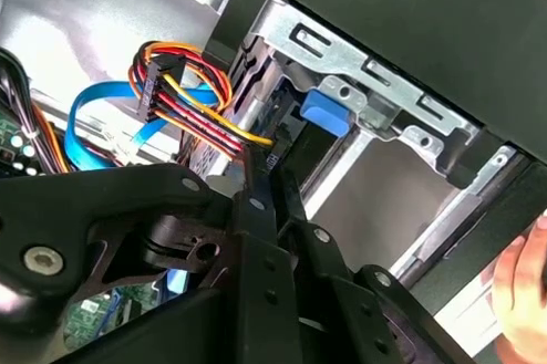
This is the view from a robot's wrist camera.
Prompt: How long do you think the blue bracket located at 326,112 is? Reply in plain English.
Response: A ruler laid along the blue bracket located at 326,112 would read about 18 millimeters.

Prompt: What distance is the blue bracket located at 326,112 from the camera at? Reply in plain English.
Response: The scene depth at the blue bracket located at 326,112 is 143 millimeters.

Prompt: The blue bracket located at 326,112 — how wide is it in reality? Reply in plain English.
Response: The real width of the blue bracket located at 326,112 is roughly 10 millimeters.

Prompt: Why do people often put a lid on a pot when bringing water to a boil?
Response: A lid traps heat and steam, so the water boils sooner.

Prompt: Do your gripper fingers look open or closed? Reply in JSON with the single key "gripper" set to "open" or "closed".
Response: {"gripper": "closed"}

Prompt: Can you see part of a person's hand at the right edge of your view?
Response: Yes, some of a person's fingers are visible at the right edge.

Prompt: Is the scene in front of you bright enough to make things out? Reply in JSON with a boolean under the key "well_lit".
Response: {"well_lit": true}

